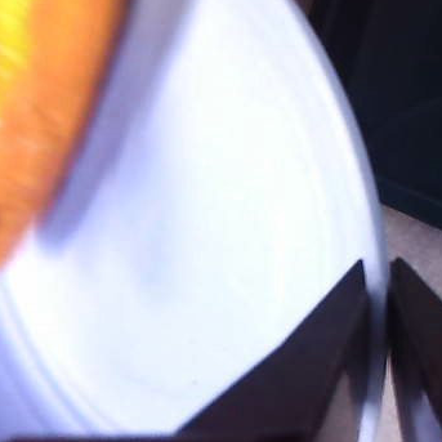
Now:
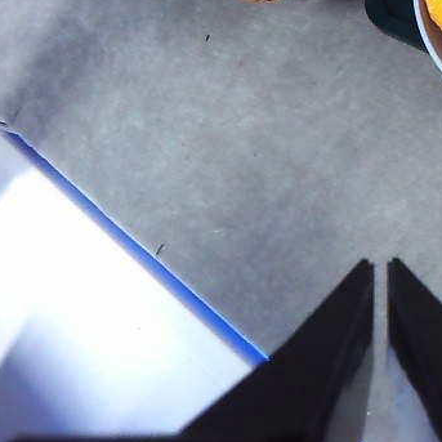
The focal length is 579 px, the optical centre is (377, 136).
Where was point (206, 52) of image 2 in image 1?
hidden
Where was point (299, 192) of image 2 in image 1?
hidden
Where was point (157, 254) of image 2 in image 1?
out of view
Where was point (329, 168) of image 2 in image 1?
hidden
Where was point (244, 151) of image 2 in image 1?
hidden
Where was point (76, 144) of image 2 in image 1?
hidden
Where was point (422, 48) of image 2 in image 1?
hidden
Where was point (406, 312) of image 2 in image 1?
on the gripper
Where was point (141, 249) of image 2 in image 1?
out of view
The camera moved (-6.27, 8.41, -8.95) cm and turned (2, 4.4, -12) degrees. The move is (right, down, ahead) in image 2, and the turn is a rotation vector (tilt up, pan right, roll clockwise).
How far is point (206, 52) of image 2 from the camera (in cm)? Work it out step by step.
Match in image 1: hidden, so can't triangulate
Estimated depth ≈ 42.9 cm
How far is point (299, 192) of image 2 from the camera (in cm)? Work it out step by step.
Match in image 1: hidden, so can't triangulate
Estimated depth ≈ 36.2 cm
